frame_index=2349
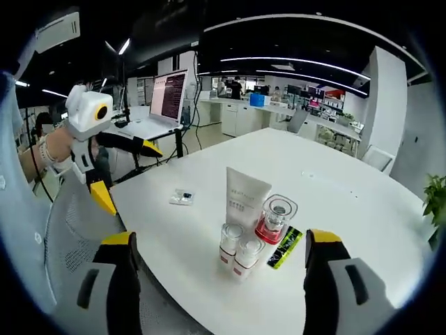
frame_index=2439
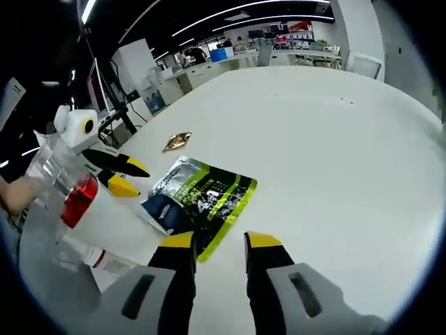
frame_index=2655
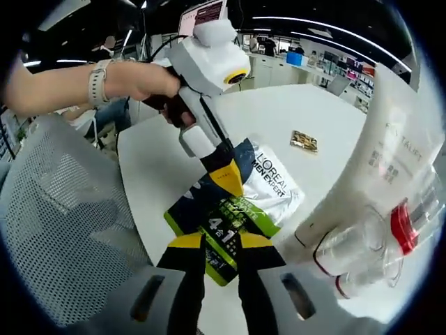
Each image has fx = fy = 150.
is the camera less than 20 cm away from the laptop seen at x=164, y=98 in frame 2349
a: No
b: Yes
a
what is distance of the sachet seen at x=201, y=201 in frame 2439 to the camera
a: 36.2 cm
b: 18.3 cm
b
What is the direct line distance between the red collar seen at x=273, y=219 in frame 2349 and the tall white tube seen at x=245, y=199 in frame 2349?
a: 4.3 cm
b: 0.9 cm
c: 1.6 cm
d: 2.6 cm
a
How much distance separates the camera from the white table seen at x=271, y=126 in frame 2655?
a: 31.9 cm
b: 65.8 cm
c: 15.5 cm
a
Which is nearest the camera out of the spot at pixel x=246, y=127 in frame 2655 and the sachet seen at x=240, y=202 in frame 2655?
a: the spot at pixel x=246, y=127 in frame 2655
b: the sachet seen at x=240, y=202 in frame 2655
b
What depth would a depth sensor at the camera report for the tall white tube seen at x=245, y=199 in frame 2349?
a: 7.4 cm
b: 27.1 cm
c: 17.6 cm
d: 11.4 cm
c
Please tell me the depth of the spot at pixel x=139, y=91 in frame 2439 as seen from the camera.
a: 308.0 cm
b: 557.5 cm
a
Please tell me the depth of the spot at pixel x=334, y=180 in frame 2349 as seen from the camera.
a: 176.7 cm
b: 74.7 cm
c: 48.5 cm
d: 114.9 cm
c
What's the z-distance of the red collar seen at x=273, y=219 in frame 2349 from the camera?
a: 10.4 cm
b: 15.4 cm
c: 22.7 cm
b
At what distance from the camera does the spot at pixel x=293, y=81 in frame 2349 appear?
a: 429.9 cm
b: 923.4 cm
a
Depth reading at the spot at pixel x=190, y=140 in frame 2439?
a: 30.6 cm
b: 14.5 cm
a
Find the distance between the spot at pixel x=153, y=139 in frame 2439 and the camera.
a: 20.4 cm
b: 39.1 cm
b
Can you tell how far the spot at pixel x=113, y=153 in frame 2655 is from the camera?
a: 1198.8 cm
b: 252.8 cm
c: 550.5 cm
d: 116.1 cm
d
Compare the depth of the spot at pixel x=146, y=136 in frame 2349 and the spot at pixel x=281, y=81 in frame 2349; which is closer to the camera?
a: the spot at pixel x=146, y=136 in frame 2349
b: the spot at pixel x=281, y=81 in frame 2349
a
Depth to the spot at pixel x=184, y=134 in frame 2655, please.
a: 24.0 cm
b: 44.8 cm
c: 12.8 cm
c
